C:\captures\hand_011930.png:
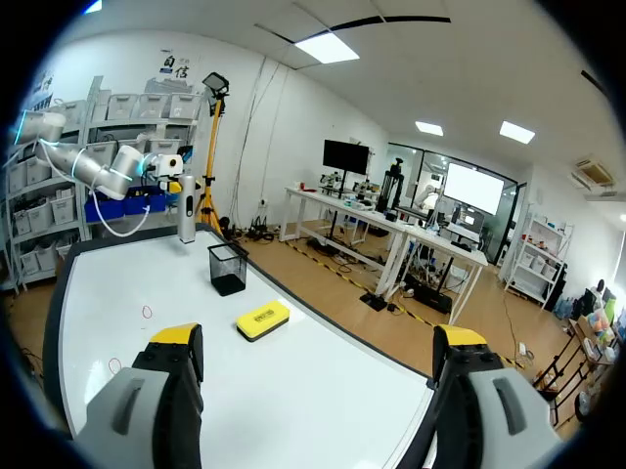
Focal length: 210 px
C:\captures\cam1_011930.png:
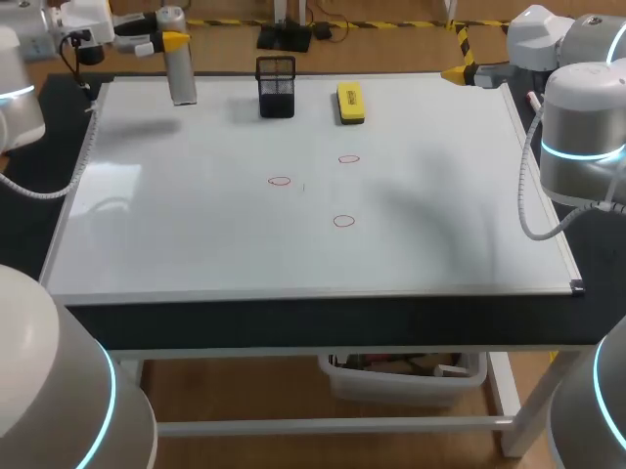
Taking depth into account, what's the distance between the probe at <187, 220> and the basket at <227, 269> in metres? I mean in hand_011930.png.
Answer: Approx. 0.195 m
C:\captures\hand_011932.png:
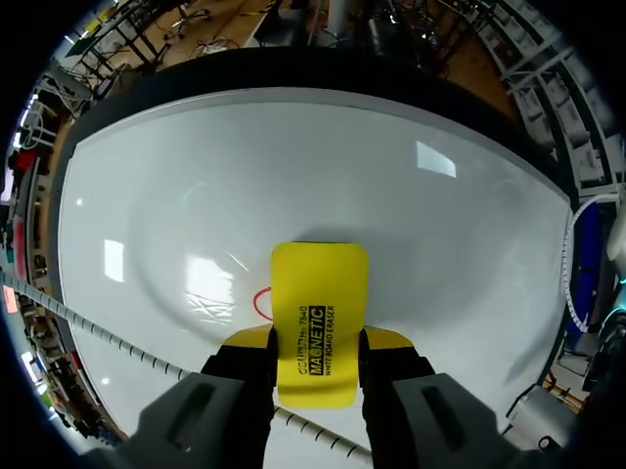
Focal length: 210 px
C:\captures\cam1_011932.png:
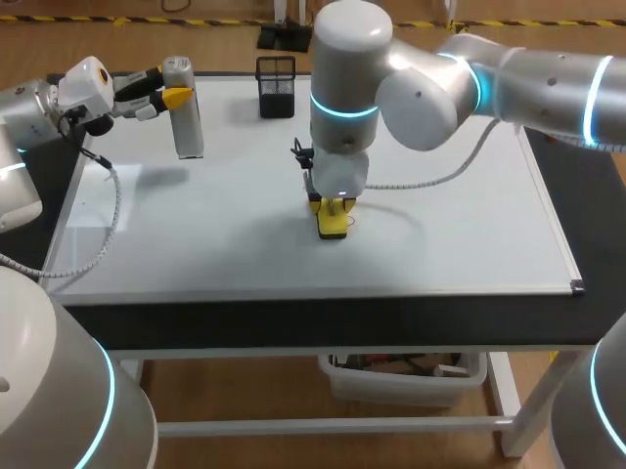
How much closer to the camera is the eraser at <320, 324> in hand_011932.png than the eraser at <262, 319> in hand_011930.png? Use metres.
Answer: 0.267 m
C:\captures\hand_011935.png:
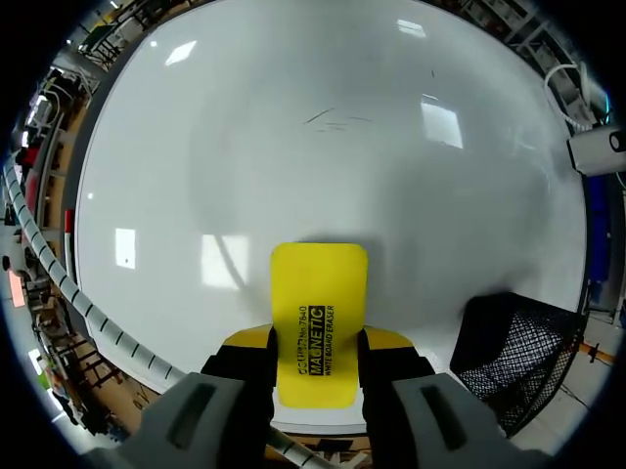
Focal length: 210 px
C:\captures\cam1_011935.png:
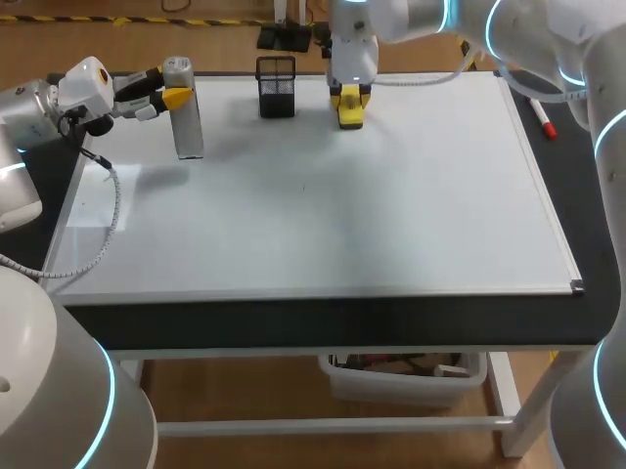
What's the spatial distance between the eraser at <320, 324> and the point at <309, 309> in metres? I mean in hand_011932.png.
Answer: Approx. 0.009 m
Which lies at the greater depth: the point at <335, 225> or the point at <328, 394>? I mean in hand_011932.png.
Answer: The point at <335, 225>
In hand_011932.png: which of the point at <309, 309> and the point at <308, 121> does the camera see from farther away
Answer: The point at <308, 121>
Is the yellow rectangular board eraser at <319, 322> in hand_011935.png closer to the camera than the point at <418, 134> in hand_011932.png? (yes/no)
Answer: Yes
